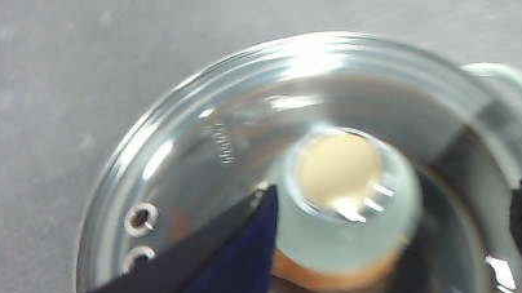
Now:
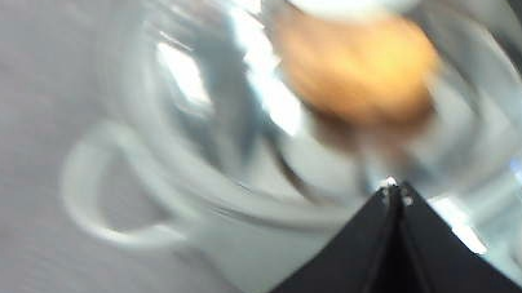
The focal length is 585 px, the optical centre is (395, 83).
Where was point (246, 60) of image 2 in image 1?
hidden
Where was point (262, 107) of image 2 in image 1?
hidden
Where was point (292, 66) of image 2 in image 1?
hidden
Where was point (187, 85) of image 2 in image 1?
hidden
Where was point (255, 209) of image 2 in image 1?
out of view
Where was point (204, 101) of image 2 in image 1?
out of view
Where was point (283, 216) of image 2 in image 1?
out of view
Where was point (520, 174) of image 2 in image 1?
out of view
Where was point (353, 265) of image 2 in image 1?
on the gripper
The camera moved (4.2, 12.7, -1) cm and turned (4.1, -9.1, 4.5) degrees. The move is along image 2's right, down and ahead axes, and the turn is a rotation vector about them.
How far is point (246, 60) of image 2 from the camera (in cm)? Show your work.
Match in image 1: hidden, so can't triangulate
Depth ~ 34.9 cm
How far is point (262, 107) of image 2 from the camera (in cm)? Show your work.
Match in image 1: hidden, so can't triangulate
Depth ~ 36.0 cm
